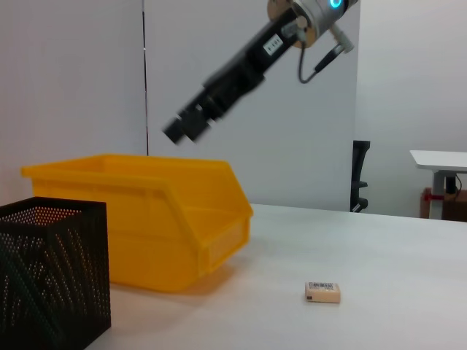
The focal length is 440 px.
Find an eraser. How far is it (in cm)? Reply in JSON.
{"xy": [323, 292], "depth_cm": 43.3}
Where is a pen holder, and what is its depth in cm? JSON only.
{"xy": [51, 277], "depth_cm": 32.0}
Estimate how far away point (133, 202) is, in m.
0.44
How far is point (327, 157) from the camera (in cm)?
82.3
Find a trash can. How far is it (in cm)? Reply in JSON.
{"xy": [146, 212], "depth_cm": 43.2}
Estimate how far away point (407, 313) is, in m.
0.42
